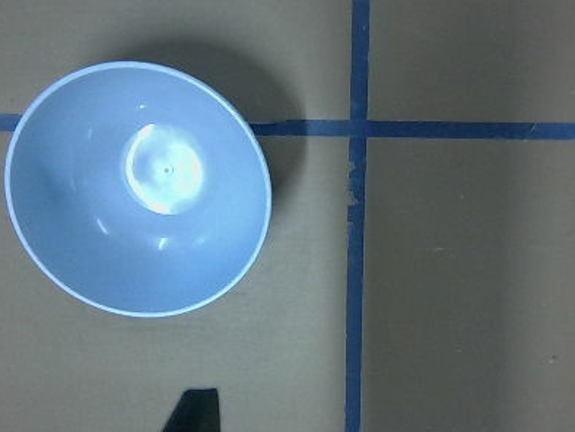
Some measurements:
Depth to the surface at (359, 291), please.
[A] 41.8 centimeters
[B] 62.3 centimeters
A
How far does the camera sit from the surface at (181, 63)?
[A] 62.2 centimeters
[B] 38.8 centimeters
B
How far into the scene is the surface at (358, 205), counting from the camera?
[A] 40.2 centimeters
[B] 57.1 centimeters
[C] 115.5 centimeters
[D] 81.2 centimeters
A
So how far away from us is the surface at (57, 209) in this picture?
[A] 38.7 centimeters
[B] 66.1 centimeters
A
